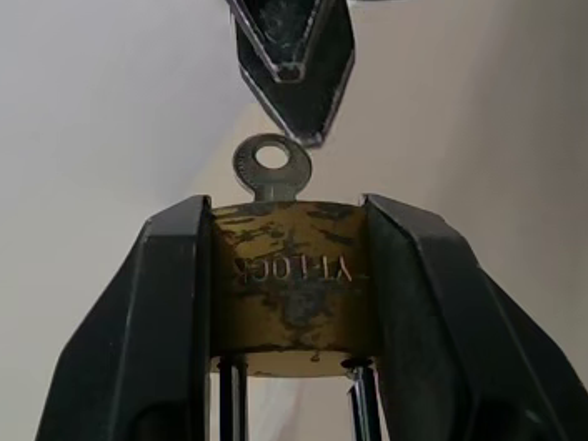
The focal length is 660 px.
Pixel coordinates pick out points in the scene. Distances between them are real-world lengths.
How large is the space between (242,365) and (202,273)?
0.057ft

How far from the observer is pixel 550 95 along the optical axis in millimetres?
256

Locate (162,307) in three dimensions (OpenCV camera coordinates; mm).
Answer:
(-14, 9, 69)

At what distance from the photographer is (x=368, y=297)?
0.299 feet

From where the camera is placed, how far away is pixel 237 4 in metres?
0.11

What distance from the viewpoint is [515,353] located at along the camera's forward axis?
0.220 ft

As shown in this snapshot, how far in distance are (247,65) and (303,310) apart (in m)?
0.05

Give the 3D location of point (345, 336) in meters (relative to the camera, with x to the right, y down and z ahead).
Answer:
(0.007, 0.015, 0.087)

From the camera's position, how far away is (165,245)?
0.261 ft

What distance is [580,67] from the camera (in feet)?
0.81

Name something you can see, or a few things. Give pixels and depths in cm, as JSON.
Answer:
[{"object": "small yellow-brass padlock", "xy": [294, 288], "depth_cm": 8.9}]

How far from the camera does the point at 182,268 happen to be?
2.95 inches

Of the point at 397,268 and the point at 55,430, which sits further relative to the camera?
the point at 397,268

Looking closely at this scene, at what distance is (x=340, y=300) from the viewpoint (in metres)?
0.09

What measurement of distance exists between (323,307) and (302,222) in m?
0.01

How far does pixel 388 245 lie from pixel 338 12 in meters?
0.05
